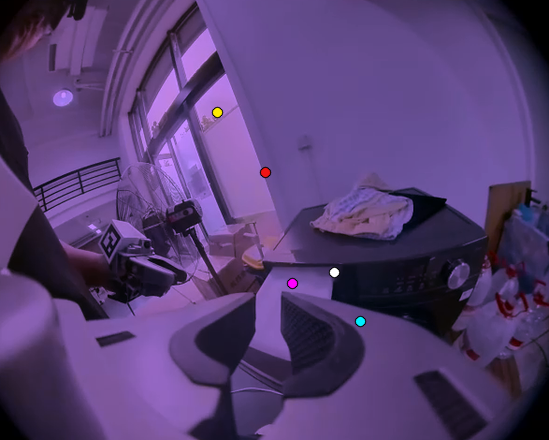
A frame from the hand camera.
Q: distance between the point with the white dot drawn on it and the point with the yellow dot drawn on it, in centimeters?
approx. 201.1 cm
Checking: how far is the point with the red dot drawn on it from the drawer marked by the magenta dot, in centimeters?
approx. 94.5 cm
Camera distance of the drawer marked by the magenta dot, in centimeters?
approx. 33.3 cm
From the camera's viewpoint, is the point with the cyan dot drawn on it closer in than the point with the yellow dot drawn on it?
yes
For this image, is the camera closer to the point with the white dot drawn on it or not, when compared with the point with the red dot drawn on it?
yes
